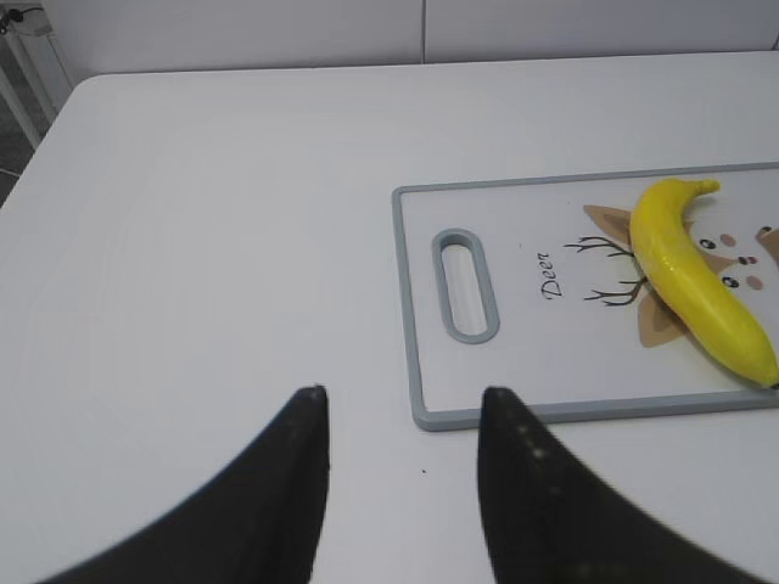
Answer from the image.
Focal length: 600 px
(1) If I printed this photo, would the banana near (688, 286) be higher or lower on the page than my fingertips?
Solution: The banana near (688, 286) is higher in the photo.
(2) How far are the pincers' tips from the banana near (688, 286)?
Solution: It's 0.334 m.
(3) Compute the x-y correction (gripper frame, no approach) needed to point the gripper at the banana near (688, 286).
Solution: Move the gripper 0.190 m to the right and 0.077 m down.
